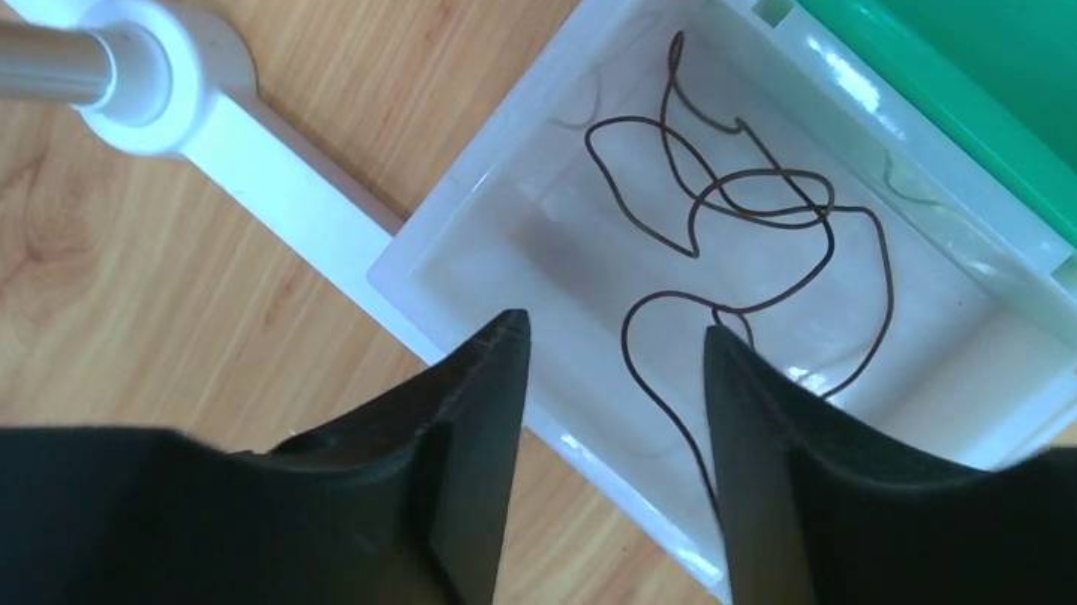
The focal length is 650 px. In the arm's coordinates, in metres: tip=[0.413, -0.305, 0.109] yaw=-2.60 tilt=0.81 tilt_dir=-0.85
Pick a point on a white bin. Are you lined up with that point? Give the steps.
White bin: pixel (1014, 334)
Where the gripper would land if lowered straight down: (660, 285)
Offset right in the picture ≈ 0.114 m
Offset up in the picture ≈ -0.009 m
Picture right, in the arm's axes = (cos(yaw), sin(yaw)) = (cos(-2.60), sin(-2.60)) = (-0.857, -0.516)
Picture up, in the arm's axes = (-sin(yaw), cos(yaw)) = (0.516, -0.857)
Move = offset right * picture right + offset up * picture up = 0.114 * (-0.857, -0.516) + (-0.009) * (0.516, -0.857) = (-0.102, -0.051) m
Goal = tip + move = (0.413, -0.305) + (-0.102, -0.051) = (0.311, -0.356) m
Distance to move = sqrt((-0.102)^2 + (-0.051)^2) = 0.114 m
Lined up (within 0.02 m)? 0.114 >= 0.02, so no
